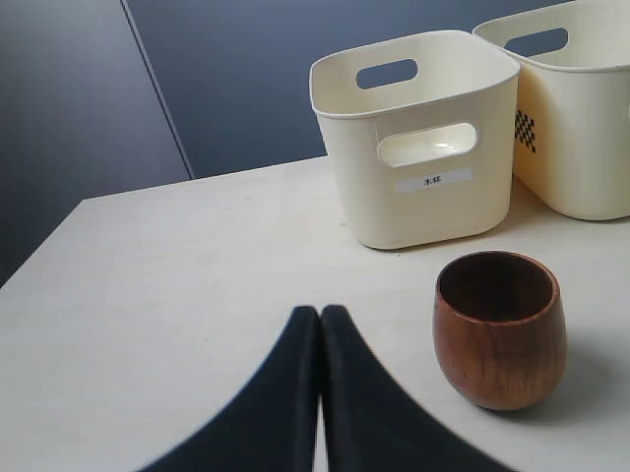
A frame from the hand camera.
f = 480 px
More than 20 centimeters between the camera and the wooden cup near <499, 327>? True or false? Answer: true
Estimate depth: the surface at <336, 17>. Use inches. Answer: 38.1 inches
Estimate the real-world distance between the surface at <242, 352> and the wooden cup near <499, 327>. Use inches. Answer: 8.7 inches
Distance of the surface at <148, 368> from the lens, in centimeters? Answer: 41.5 centimeters
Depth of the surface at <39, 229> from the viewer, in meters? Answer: 1.135 meters
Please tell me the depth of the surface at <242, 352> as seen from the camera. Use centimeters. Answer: 40.8 centimeters
